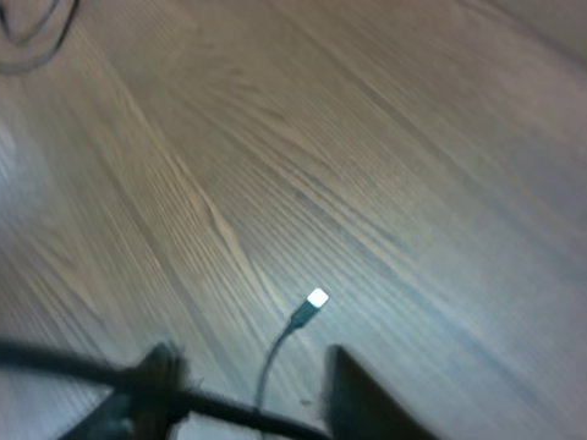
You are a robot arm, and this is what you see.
**Question:** Please report the distance between the lens and the spot at (399, 313). No need to be exact.
**Answer:** About 363 millimetres.

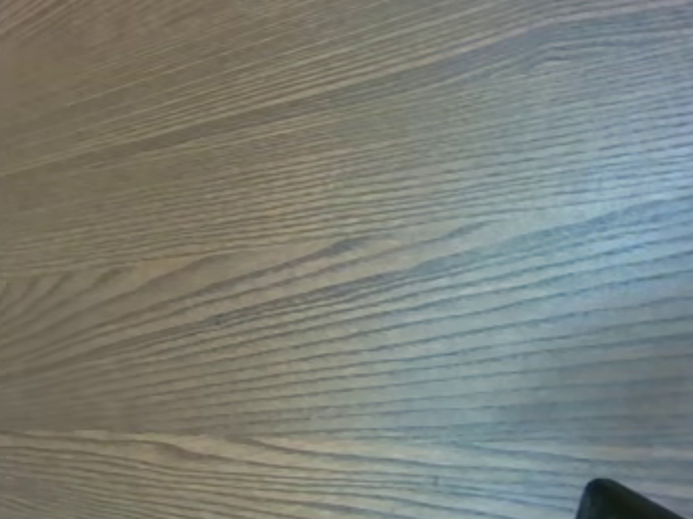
**Question:** Please report the distance between the lens and the spot at (510, 251). No need to be exact.
**Answer:** About 369 millimetres.

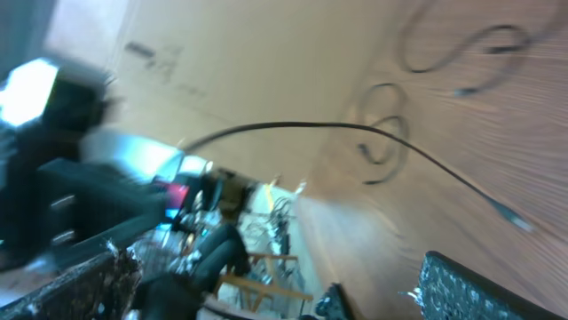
**Question:** Please report the distance between the lens and the spot at (351, 37). No need to be exact.
**Answer:** About 859 millimetres.

